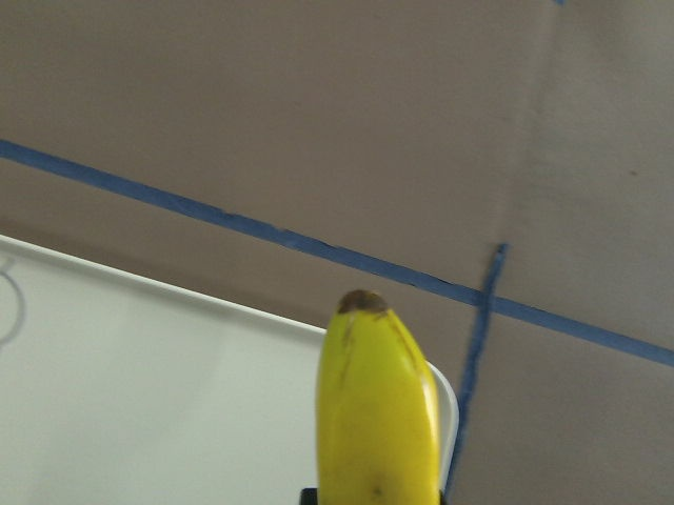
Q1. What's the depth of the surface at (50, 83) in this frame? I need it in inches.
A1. About 11.4 inches

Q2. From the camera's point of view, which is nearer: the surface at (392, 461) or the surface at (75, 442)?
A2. The surface at (392, 461)

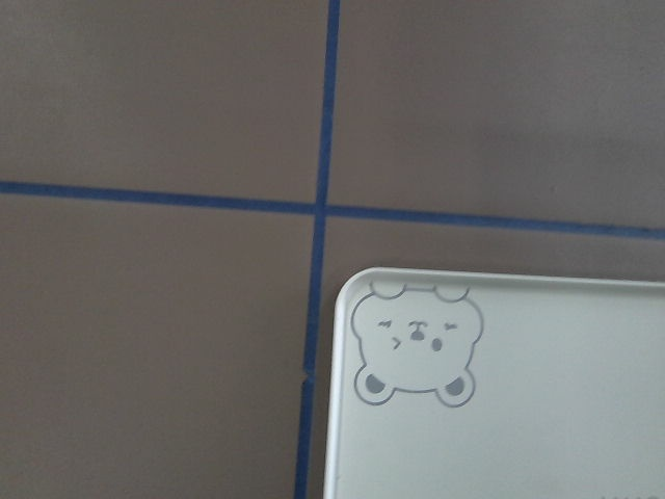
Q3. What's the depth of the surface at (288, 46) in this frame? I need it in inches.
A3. About 16.6 inches

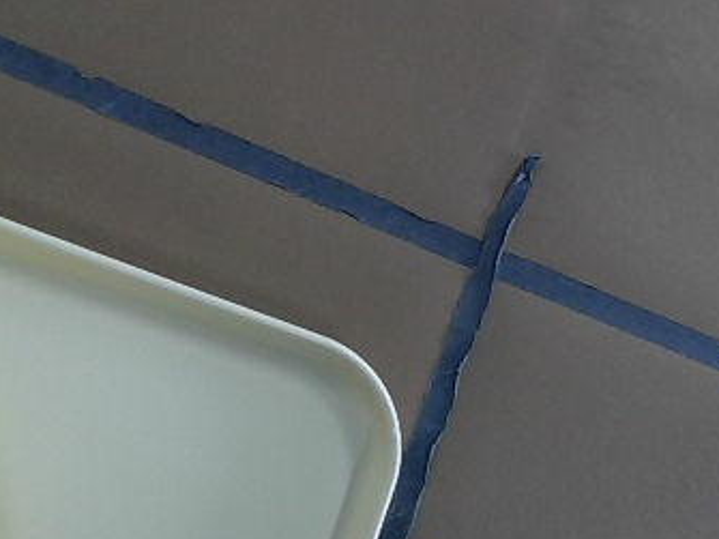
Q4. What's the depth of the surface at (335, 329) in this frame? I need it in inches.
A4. About 12.3 inches

